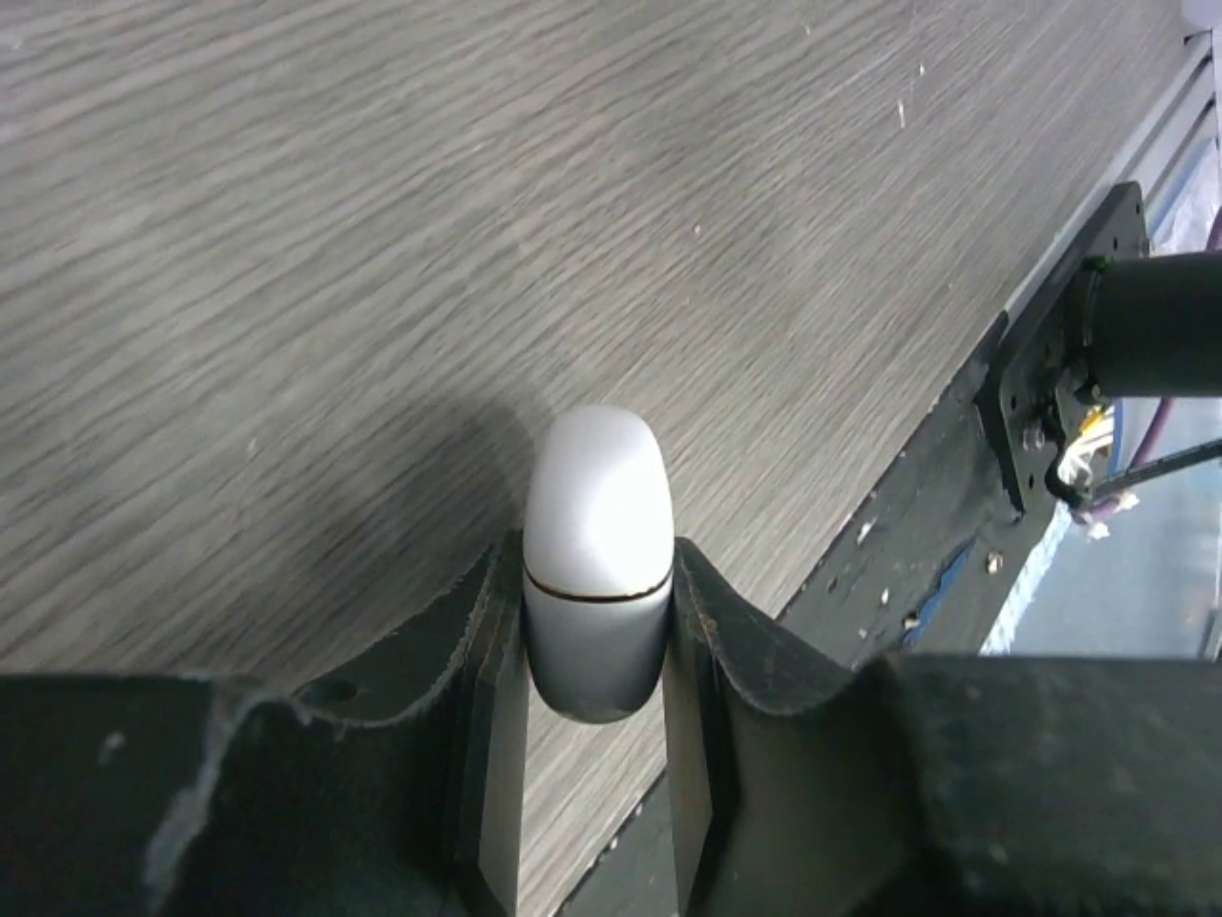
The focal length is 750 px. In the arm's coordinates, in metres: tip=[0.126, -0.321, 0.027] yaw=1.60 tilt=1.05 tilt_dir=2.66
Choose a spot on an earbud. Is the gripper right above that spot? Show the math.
Earbud: at (600, 520)
Spot straight below the gripper: (549, 546)
Error right in the image ~ -0.025 m (measured parallel to the ground, though from here the point appears right of the landing spot)
Error up in the image ~ 0.011 m
Image right, in the arm's axes = (cos(yaw), sin(yaw)) = (cos(1.60), sin(1.60)) = (-0.029, 1.000)
Image up, in the arm's axes = (-sin(yaw), cos(yaw)) = (-1.000, -0.029)
Move = error right * image right + error up * image up = -0.025 * (-0.029, 1.000) + 0.011 * (-1.000, -0.029) = (-0.010, -0.025) m
Target = tip + move = (0.126, -0.321) + (-0.010, -0.025) = (0.116, -0.346) m
Distance to move = sqrt((-0.010)**2 + (-0.025)**2) = 0.027 m
Lined up (within 0.02 m)? 0.027 >= 0.02, so no
